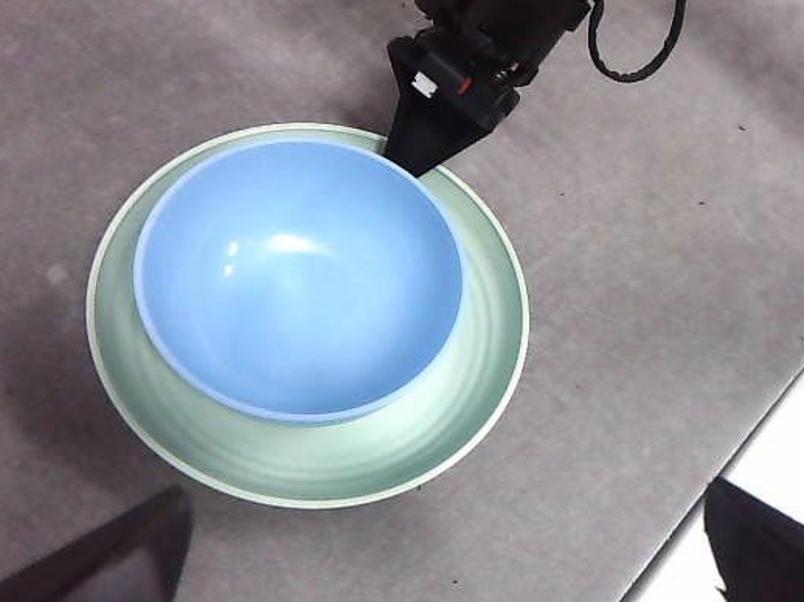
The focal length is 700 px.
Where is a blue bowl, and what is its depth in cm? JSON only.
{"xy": [300, 273], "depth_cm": 35.0}
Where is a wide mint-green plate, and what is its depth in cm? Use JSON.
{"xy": [371, 456], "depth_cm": 30.6}
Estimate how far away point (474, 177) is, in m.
0.41
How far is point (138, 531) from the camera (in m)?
0.10
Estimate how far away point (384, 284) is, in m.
0.35
